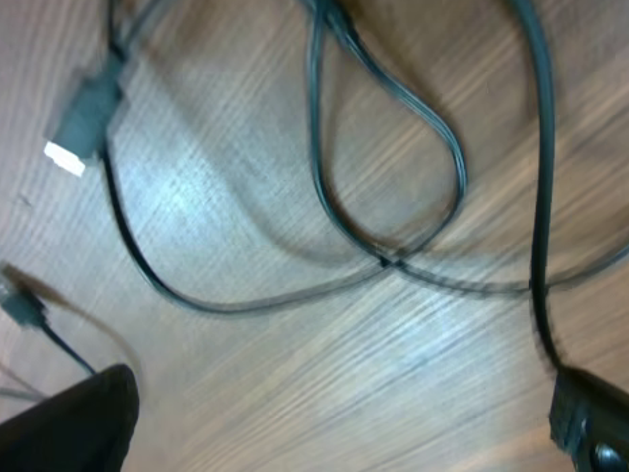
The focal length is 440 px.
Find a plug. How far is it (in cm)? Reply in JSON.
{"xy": [77, 141], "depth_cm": 16.0}
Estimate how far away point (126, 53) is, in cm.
13.8
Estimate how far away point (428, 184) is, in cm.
14.3
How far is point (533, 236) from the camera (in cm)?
14.7
